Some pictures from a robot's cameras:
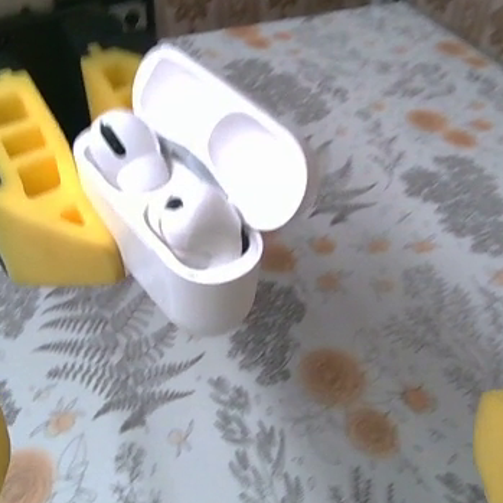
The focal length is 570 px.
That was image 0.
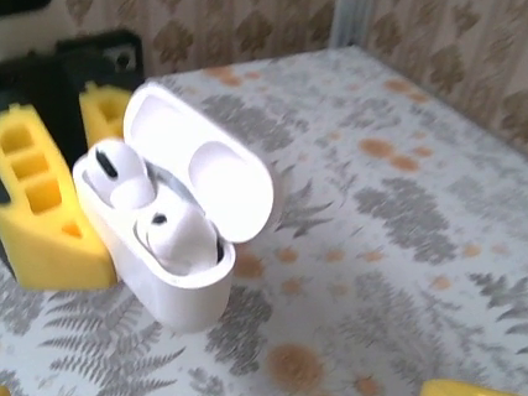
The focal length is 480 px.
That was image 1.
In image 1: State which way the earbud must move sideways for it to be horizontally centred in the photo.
right
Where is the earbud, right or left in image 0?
left
